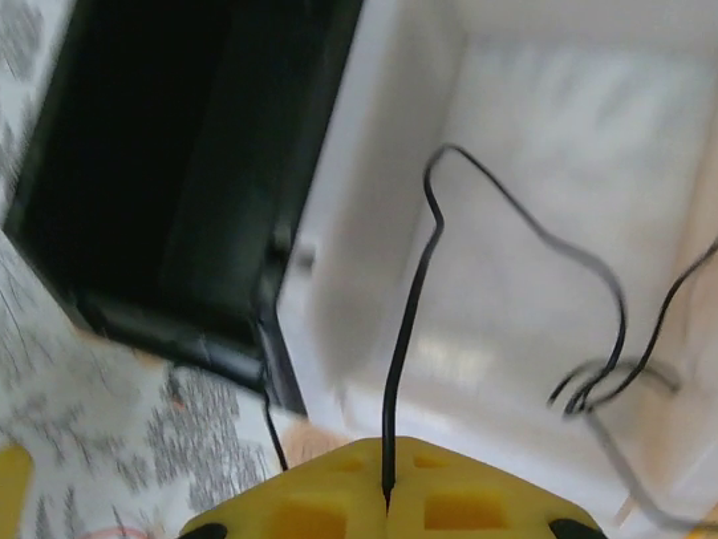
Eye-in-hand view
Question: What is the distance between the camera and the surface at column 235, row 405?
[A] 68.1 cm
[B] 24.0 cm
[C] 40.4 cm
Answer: [B]

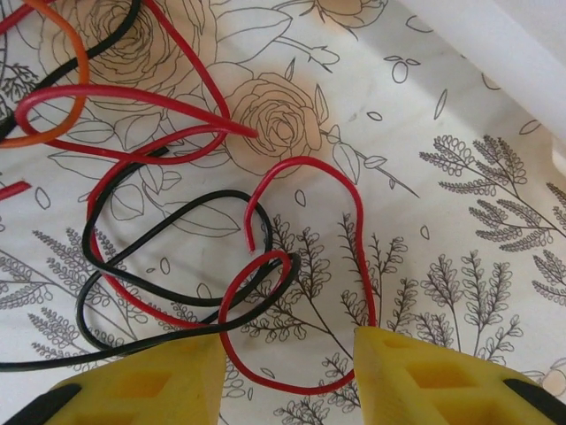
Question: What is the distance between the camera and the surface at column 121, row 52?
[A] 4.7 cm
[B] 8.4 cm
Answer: [B]

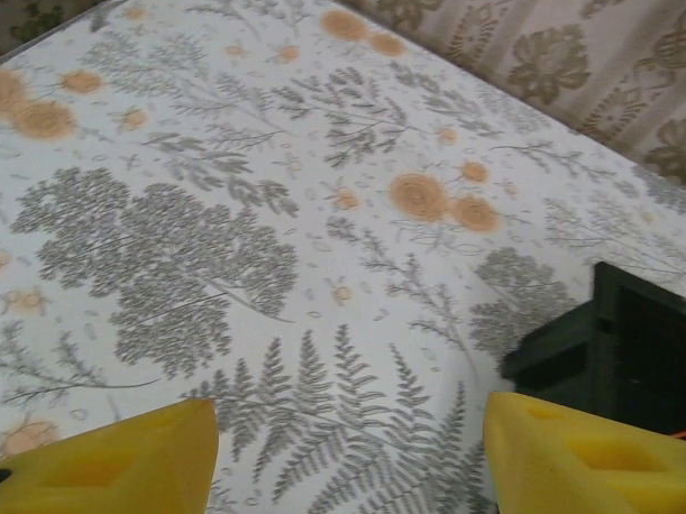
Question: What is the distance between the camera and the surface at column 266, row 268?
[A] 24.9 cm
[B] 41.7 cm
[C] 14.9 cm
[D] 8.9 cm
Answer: [A]

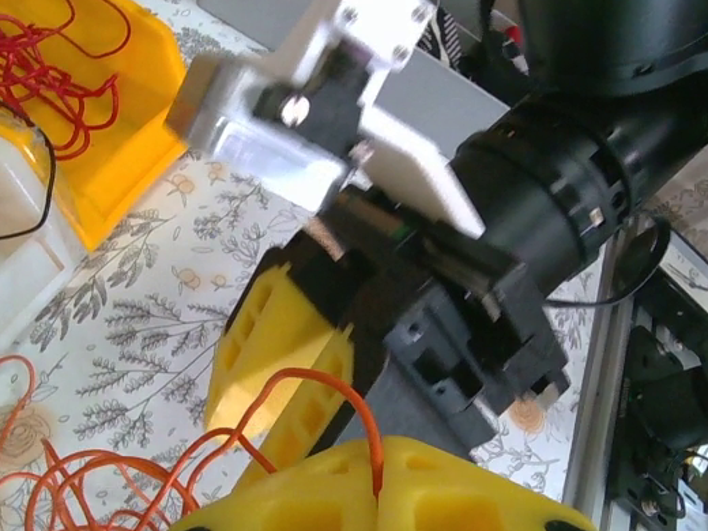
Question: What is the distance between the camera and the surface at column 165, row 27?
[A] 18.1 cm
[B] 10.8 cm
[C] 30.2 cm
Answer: [C]

